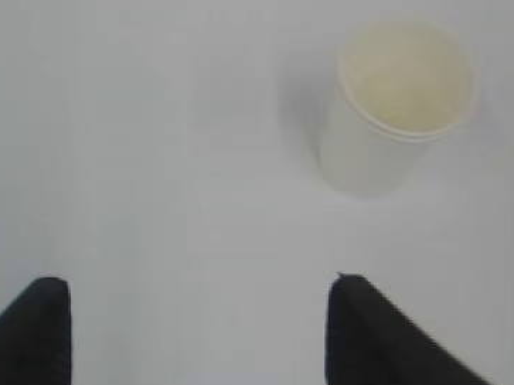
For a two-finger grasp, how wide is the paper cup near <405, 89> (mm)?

About 60 millimeters

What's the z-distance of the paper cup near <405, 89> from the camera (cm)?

About 36.8 centimeters

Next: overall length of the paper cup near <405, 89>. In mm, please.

About 96 millimeters

